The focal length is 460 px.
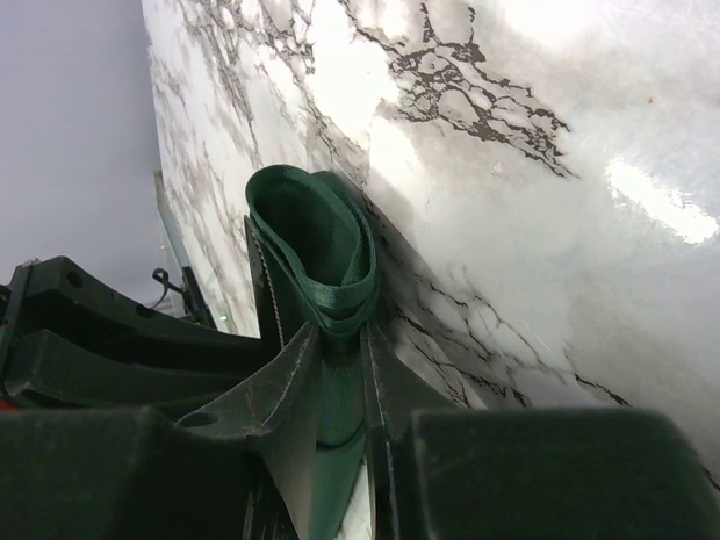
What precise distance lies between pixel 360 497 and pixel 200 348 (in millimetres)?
116

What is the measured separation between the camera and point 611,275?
0.092 meters

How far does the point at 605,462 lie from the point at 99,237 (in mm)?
834

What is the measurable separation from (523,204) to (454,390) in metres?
0.067

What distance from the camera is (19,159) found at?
0.597m

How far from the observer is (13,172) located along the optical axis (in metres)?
0.604

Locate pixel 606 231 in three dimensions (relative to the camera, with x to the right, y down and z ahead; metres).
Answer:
(0.049, -0.008, 0.091)

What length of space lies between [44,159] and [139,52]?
0.652 ft

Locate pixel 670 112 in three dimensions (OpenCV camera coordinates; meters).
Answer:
(0.053, -0.027, 0.076)

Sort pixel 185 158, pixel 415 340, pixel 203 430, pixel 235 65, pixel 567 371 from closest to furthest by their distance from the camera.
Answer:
pixel 203 430, pixel 567 371, pixel 415 340, pixel 235 65, pixel 185 158

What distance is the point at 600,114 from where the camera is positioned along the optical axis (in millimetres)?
87

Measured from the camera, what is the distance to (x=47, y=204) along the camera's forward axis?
65.8 cm

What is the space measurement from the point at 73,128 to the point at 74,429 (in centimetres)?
69.9

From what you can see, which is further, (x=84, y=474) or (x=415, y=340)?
(x=415, y=340)

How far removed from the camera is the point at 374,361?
0.350 feet

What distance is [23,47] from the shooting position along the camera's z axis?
51.5cm

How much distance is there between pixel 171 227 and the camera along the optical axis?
672 mm

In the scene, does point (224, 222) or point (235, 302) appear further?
point (235, 302)

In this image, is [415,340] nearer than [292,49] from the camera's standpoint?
Yes

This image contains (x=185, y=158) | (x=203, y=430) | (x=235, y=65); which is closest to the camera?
(x=203, y=430)

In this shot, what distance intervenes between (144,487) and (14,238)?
0.803 metres

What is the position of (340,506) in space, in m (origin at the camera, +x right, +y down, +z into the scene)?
(-0.010, 0.126, 0.241)

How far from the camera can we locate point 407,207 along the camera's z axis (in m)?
0.148
